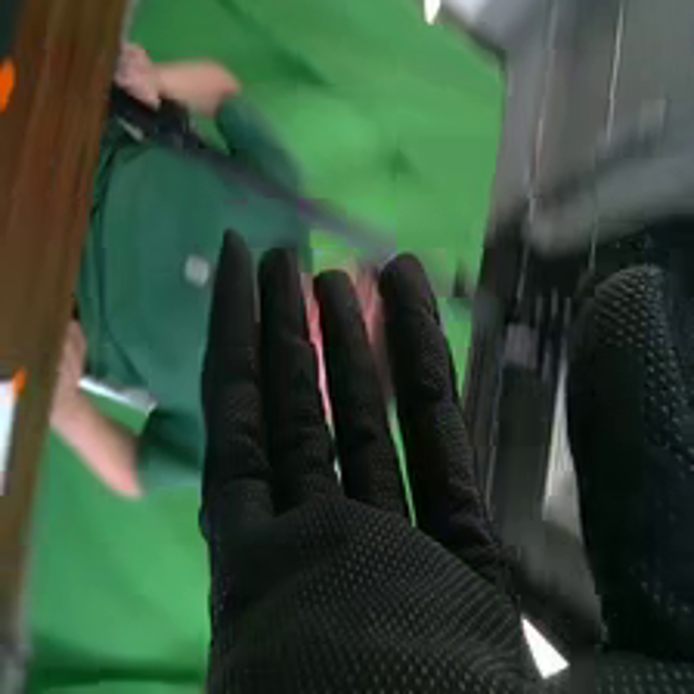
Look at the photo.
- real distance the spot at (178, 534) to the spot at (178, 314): 2.2 ft
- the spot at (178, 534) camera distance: 4.0 ft
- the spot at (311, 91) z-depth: 4.2 ft
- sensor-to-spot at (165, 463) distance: 2.6 ft
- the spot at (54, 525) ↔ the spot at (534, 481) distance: 8.1 ft
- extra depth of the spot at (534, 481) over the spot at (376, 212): 3.0 ft
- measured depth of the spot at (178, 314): 2.5 ft
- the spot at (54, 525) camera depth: 3.7 ft
